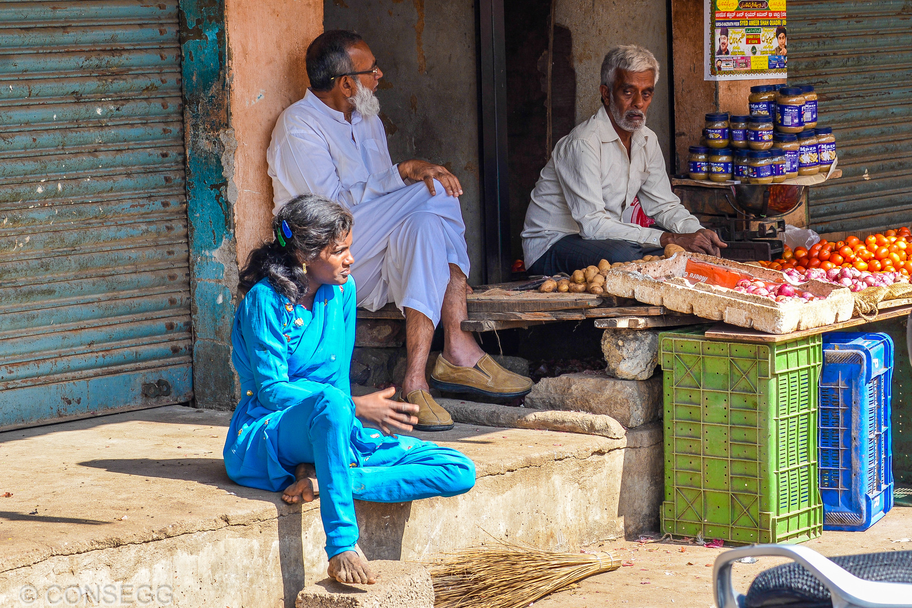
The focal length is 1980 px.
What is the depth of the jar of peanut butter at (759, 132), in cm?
1178.1
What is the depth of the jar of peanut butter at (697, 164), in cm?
1217.2
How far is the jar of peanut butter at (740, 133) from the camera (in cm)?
1196.1
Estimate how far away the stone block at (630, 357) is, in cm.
875.0
